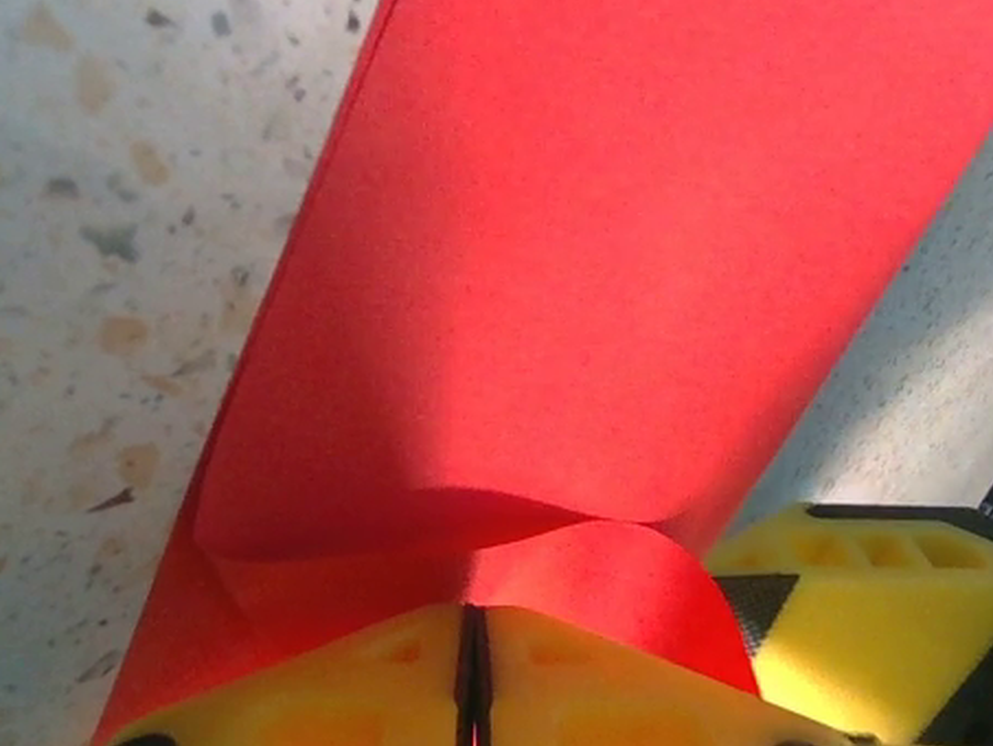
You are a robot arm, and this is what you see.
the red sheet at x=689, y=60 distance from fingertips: 0.064 m
